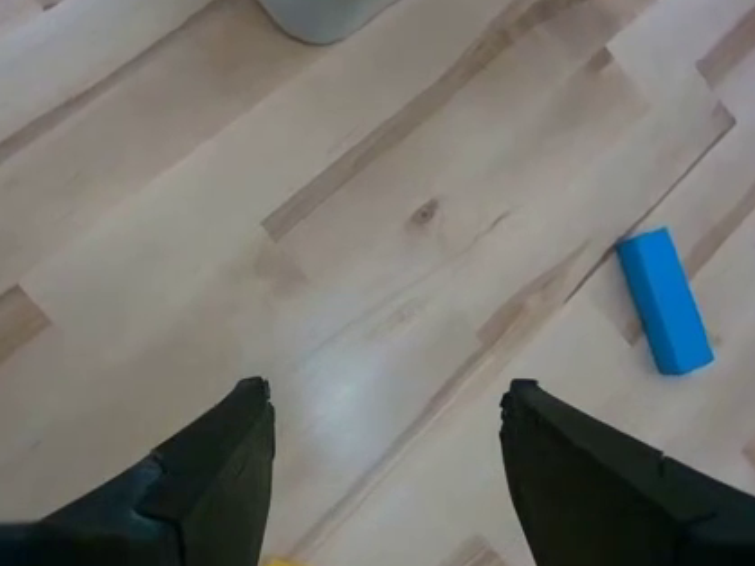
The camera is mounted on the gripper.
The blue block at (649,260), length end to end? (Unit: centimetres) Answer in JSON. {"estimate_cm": 7.5}
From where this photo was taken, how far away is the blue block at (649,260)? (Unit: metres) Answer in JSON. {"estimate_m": 0.302}
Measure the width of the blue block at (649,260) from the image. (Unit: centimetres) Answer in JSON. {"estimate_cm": 2.8}
